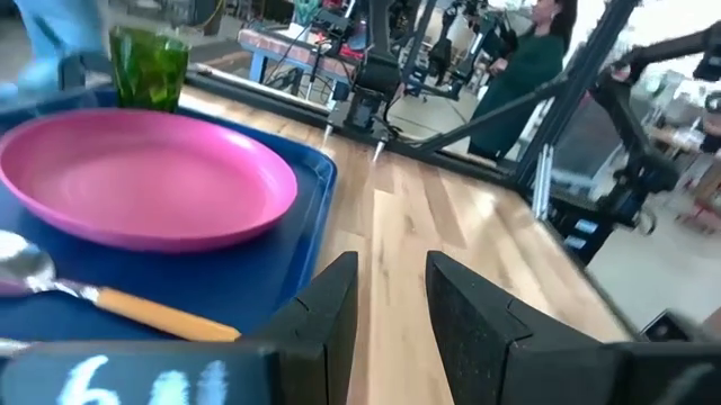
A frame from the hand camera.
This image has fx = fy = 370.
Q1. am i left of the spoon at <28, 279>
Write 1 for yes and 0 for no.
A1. 0

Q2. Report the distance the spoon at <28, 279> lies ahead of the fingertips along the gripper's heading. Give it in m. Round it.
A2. 0.11 m

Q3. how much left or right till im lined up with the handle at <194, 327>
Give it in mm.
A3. 123 mm left

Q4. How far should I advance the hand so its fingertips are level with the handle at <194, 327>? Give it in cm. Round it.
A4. 10 cm

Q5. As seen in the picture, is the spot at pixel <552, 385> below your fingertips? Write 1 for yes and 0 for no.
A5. 1

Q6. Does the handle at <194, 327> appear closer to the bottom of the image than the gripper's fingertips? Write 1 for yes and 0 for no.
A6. 1

